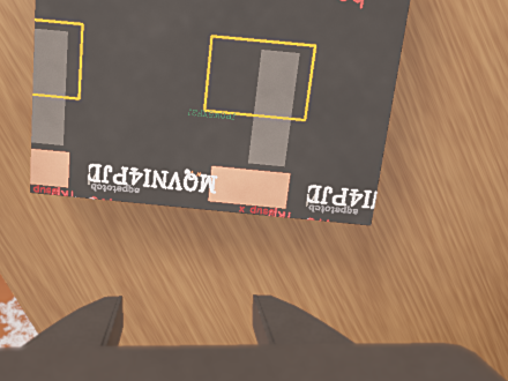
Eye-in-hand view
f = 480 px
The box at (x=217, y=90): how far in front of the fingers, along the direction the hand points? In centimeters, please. 21.6 cm.
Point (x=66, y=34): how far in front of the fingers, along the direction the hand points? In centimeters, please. 21.8 cm.
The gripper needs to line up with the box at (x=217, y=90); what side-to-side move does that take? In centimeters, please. 2.2 cm to the right.
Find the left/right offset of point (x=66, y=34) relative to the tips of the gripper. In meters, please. 0.083 m to the left.
